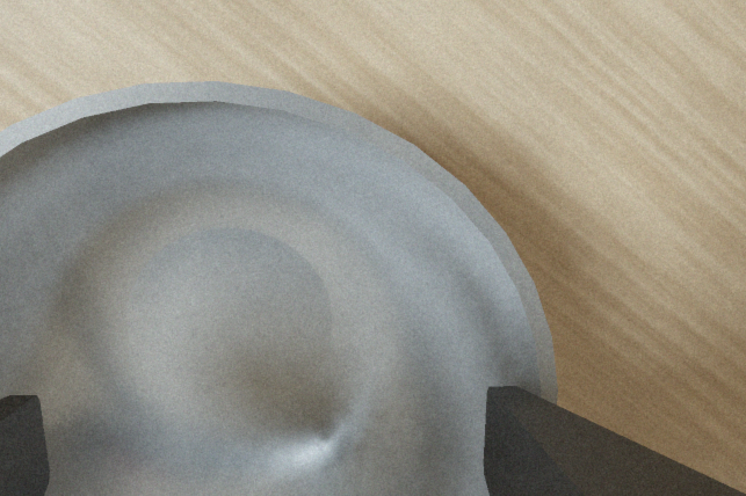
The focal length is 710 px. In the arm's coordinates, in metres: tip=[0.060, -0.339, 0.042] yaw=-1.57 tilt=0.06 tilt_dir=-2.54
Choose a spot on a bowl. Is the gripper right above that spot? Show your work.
Bowl: pixel (205, 300)
Going straight down, the gripper lands at: (270, 323)
Offset right in the image ≈ -0.015 m
Offset up in the image ≈ 0.006 m
Image right, in the arm's axes = (cos(yaw), sin(yaw)) = (cos(-1.57), sin(-1.57)) = (0.001, -1.000)
Image up, in the arm's axes = (-sin(yaw), cos(yaw)) = (1.000, 0.001)
Move = offset right × image right + offset up × image up = -0.015 × (0.001, -1.000) + 0.006 × (1.000, 0.001) = (0.006, 0.015) m
New position = tip + move = (0.060, -0.339) + (0.006, 0.015) = (0.066, -0.324) m
Length of the move = √(0.006² + 0.015²) = 0.016 m
Lined up (within 0.02 m)? 0.016 < 0.02, so yes
